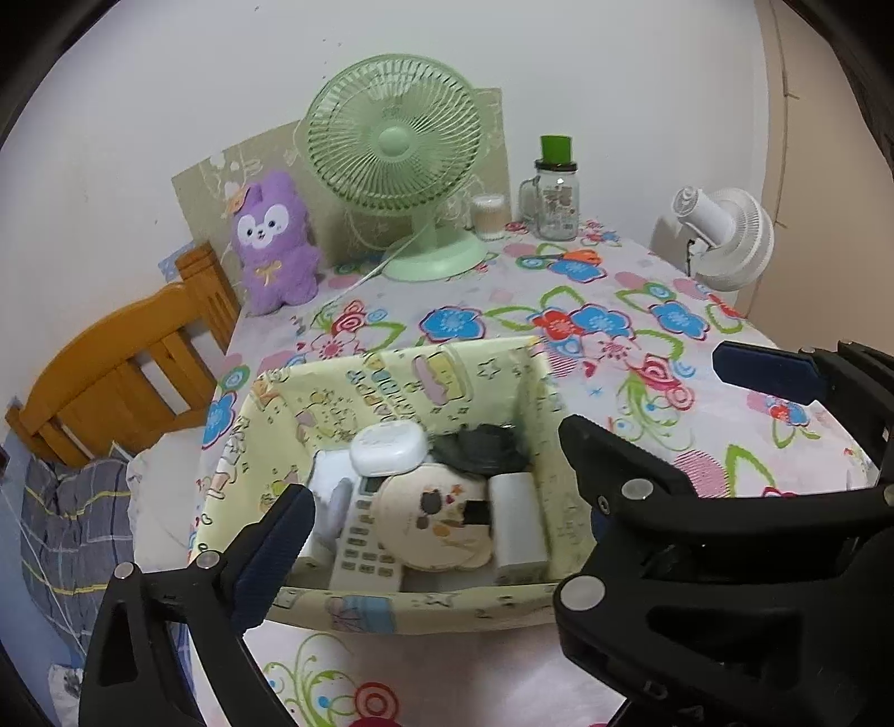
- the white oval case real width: 5.3 centimetres.
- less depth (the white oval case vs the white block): The white block.
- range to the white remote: 19.1 centimetres.
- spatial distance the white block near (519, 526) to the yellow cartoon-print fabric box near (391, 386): 11.9 centimetres.
